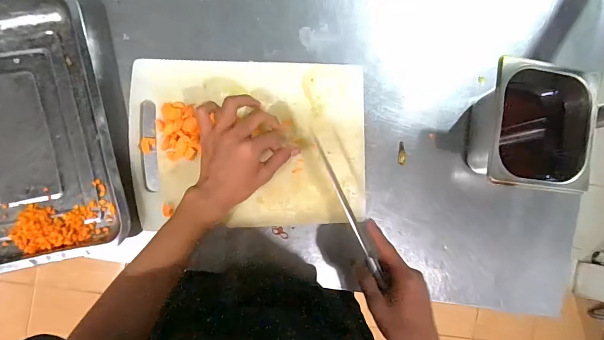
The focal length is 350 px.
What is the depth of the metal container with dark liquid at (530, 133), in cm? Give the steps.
Edges: (541, 61), (524, 186)
True span ≈ 19.5 cm
Apparent span = √((541 − 524)² + (186 − 61)²) = 126 px
Distance from the camera = focal length × true span / apparent span = 350 × 19.5 / 126 = 54.2 cm
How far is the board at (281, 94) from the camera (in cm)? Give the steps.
Edges: (128, 144), (365, 144)
True span ≈ 34.8 cm
Apparent span = 365 − 128 = 237 px
Distance from the camera = focal length × true span / apparent span = 350 × 34.8 / 237 = 51.4 cm
